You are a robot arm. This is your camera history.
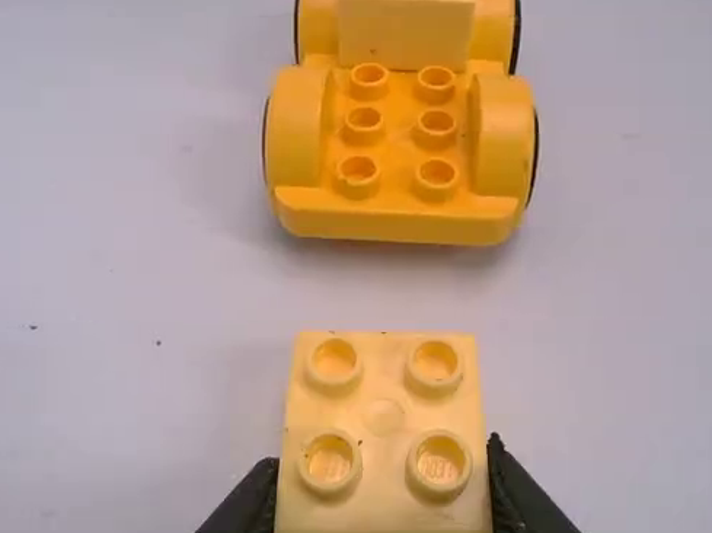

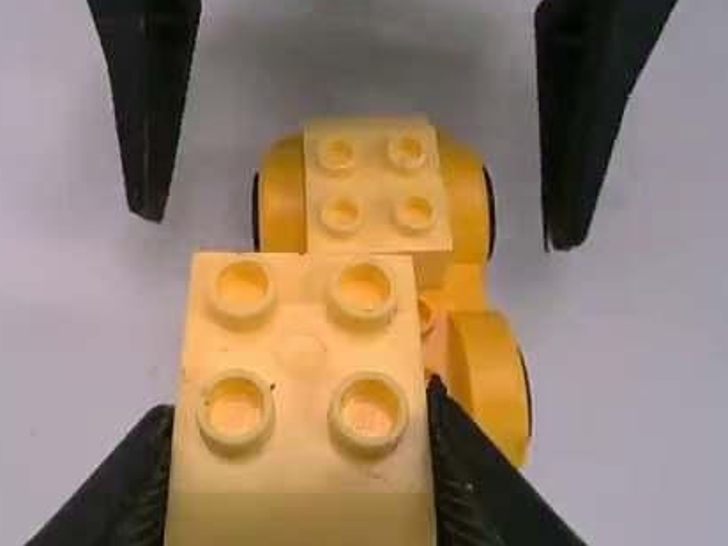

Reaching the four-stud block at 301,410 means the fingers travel 0.0 inches to the left, 0.4 inches up and 0.2 inches back.
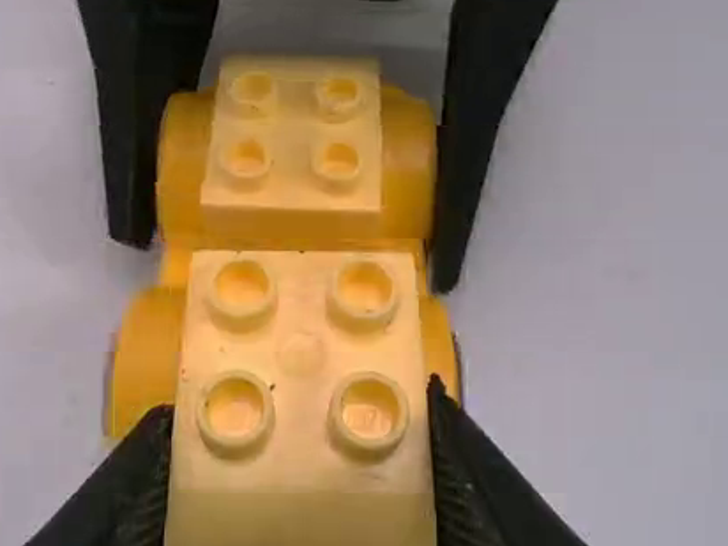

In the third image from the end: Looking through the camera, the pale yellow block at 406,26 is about 5.3 inches away.
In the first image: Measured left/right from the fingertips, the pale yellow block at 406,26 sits 0.2 inches to the right.
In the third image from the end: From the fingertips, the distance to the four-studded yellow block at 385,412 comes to 0.5 inches.
